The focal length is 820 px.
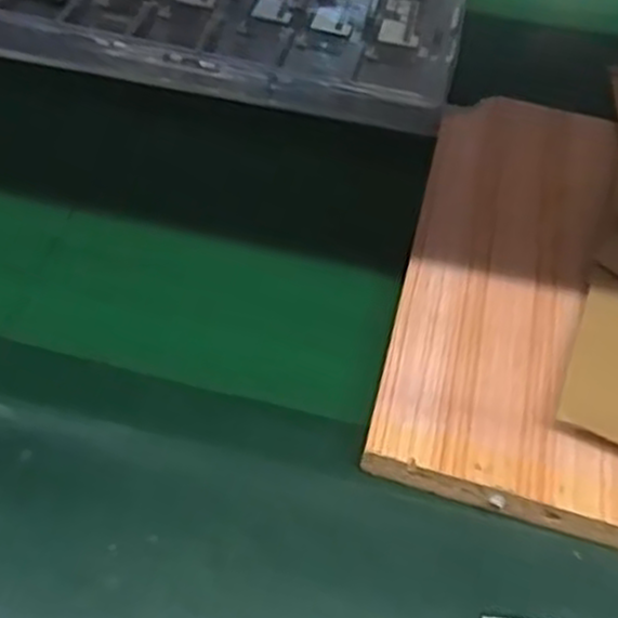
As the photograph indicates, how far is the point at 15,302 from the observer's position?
0.58m

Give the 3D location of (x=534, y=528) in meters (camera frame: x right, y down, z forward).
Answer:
(0.126, 0.121, 0.494)

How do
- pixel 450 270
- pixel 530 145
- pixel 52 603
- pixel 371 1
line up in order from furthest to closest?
pixel 371 1 > pixel 530 145 > pixel 450 270 > pixel 52 603

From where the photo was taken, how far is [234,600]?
18.19 inches

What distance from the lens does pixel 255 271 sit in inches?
24.16

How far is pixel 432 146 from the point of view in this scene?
2.190ft

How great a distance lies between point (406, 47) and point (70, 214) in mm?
355

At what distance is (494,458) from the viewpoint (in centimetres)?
49.4

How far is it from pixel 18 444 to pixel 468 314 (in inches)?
11.65

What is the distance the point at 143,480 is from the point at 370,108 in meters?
0.36

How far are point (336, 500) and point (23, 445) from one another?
188 millimetres

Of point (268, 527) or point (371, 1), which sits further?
point (371, 1)

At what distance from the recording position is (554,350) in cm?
54.3

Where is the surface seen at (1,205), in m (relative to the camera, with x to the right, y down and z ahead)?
(-0.238, -0.080, 0.617)

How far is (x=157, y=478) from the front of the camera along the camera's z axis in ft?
1.63

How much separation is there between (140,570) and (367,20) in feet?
1.80

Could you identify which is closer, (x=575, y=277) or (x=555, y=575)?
(x=555, y=575)

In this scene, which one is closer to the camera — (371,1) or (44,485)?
(44,485)

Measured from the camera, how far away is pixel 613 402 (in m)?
0.52

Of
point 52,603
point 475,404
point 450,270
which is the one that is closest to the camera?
point 52,603

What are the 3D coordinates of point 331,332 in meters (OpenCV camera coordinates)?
(0.015, 0.015, 0.587)

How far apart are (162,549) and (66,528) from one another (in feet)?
0.19

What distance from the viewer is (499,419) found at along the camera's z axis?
51.0cm
